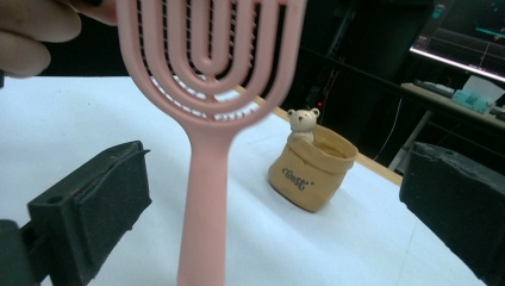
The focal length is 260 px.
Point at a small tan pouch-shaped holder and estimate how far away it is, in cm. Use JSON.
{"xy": [307, 171], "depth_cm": 27.4}
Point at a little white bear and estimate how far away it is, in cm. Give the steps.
Position in the image: (301, 117)
Edge pixels: (303, 110), (304, 139)
Span in pixels = sqrt((304 - 303)**2 + (139 - 110)**2) = 29 px
Real span ~ 3.0 cm
Distance from the camera = focal length * real span / span in pixels = 260 * 3.0 / 29 = 26.9 cm
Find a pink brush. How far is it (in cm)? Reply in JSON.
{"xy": [199, 45], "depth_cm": 10.4}
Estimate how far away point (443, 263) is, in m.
0.282
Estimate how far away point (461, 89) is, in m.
1.080
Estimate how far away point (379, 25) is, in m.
1.518
